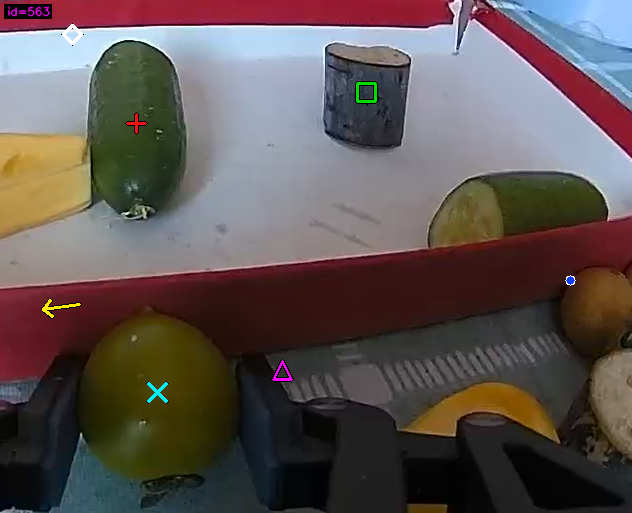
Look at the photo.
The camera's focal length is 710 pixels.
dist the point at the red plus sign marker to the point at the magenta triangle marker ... 9 centimeters
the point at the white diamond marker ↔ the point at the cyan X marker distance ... 22 centimeters
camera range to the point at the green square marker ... 28 centimeters
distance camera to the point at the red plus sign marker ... 22 centimeters
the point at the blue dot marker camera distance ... 22 centimeters
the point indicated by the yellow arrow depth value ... 14 centimeters
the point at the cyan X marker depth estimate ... 13 centimeters
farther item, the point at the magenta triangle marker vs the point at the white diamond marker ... the point at the white diamond marker
